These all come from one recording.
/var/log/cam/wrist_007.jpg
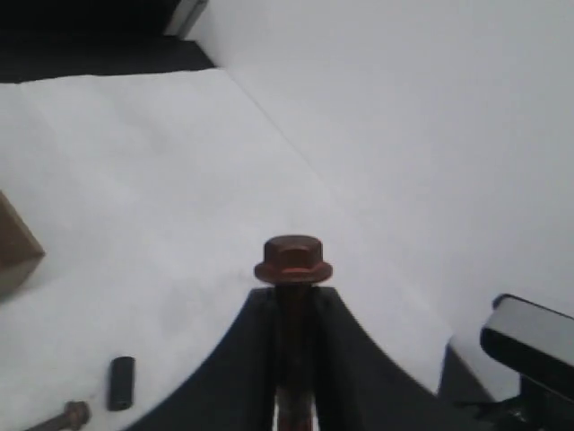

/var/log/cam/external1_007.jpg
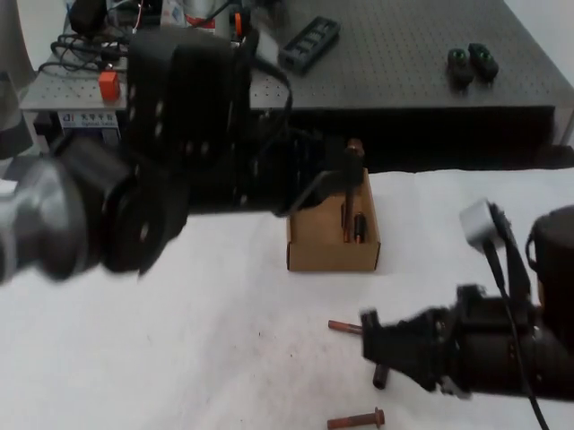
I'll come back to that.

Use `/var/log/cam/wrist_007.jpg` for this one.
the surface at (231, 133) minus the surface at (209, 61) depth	-3.5 inches
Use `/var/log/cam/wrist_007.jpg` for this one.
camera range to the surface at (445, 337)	24.2 inches
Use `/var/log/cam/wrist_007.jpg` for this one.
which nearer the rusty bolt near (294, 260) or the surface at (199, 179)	the rusty bolt near (294, 260)
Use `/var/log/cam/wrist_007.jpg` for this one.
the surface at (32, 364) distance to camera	11.7 inches
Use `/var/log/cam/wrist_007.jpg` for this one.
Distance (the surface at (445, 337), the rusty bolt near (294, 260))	22.7 inches
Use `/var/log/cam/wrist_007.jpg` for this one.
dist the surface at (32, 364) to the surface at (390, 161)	19.5 inches
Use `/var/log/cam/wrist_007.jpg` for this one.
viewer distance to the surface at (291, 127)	27.4 inches
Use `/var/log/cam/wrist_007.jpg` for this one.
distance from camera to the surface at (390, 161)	25.1 inches
